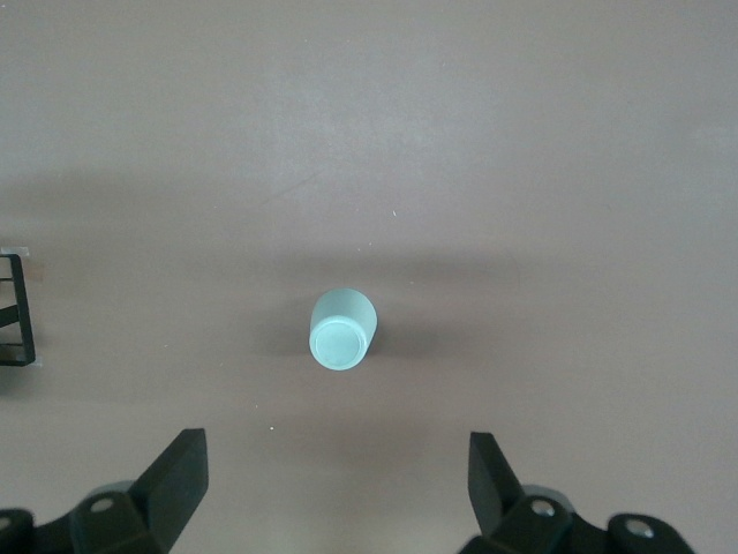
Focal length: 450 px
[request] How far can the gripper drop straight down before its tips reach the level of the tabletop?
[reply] 34.8 centimeters
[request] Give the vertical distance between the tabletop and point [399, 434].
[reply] 0.0 centimeters
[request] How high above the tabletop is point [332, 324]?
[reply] 8.7 centimeters
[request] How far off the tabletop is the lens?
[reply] 49.5 centimeters
